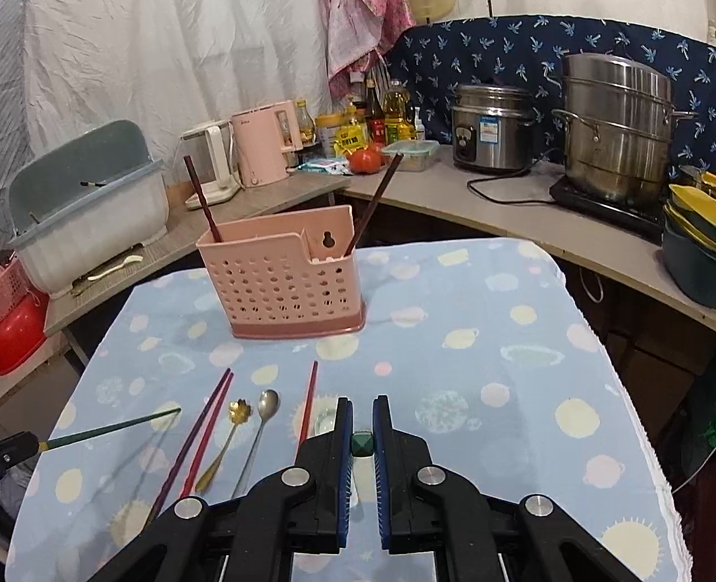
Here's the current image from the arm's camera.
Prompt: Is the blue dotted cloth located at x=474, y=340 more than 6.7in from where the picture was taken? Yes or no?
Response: yes

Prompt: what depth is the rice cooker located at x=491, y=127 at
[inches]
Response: 32.0in

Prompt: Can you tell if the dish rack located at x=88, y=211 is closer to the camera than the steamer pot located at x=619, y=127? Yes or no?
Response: no

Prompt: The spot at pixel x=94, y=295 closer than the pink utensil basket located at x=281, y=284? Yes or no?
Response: no

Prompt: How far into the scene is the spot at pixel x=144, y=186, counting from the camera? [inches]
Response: 24.9in

